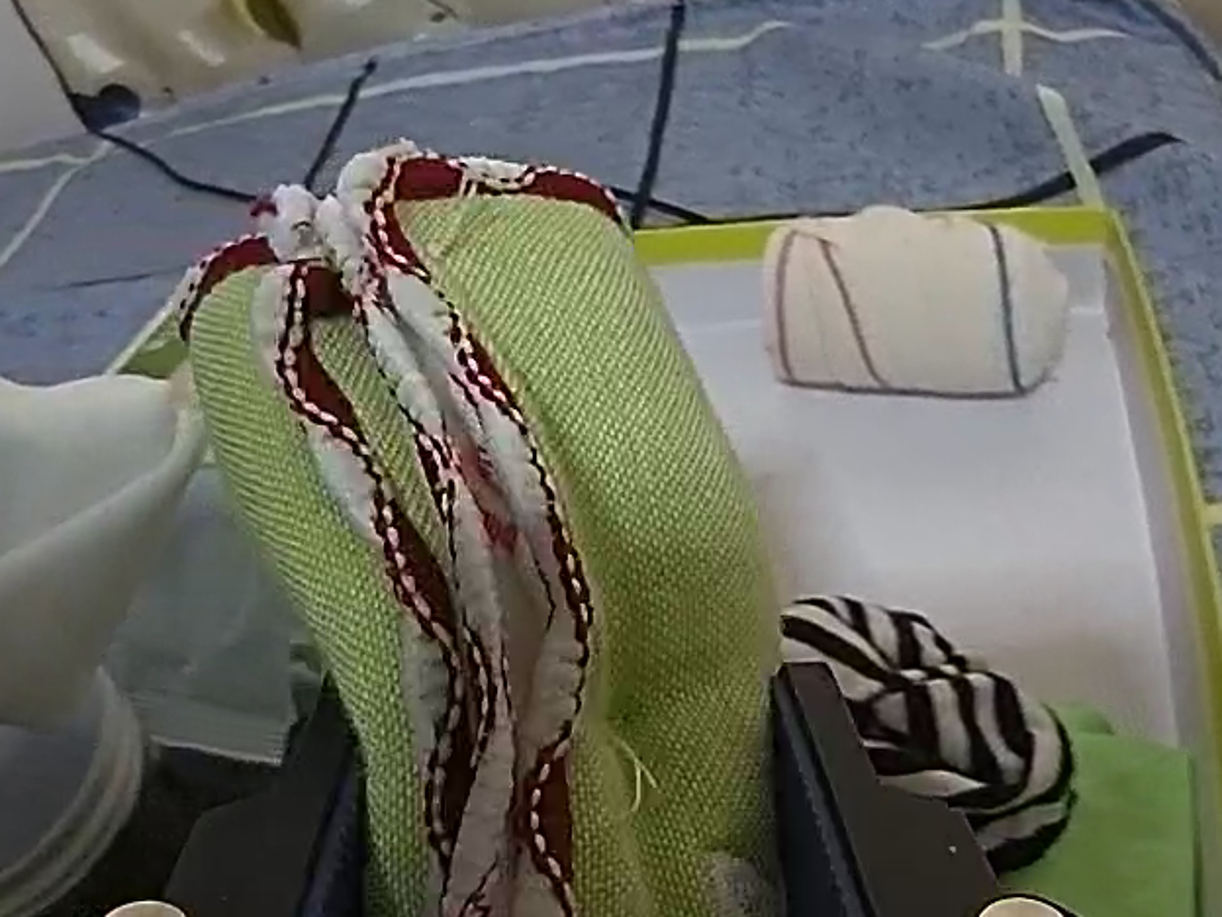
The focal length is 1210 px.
### Is the 100 mm opening of the gripper wide enough for the white roll seen at <917, 298>? True or false?
True

### To reach the folded green cloth seen at <555, 508> in this image, which way should the striped sock seen at <937, 704> go vertically?
Up

### Quick one: in the image, is the folded green cloth seen at <555, 508> right of the striped sock seen at <937, 704> or left of it?
Left

### In comparison to the white roll seen at <917, 298>, how is the folded green cloth seen at <555, 508> placed relative to the camera: closer or farther?
Closer

### Compared with the striped sock seen at <937, 704>, is the folded green cloth seen at <555, 508> farther from the camera or closer to it?
Closer

### I need the folded green cloth seen at <555, 508> at the white roll seen at <917, 298>. Do I move it left or right in the picture?
Right

### Vertically in the frame, which direction is the white roll seen at <917, 298> from the striped sock seen at <937, 704>: down or up?
Up

